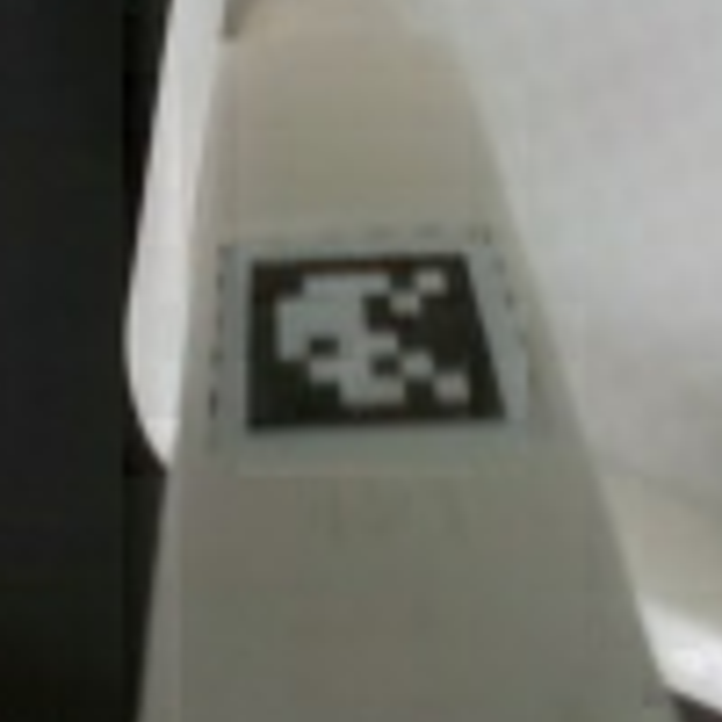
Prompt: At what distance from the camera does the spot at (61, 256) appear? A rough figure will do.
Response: approx. 18 cm

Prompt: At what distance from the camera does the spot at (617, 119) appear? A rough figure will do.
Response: approx. 18 cm

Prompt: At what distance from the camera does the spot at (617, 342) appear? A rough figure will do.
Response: approx. 19 cm

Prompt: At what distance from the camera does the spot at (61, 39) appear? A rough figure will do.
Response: approx. 17 cm

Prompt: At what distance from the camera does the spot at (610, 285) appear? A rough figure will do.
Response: approx. 19 cm

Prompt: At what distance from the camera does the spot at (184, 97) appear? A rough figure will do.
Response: approx. 15 cm

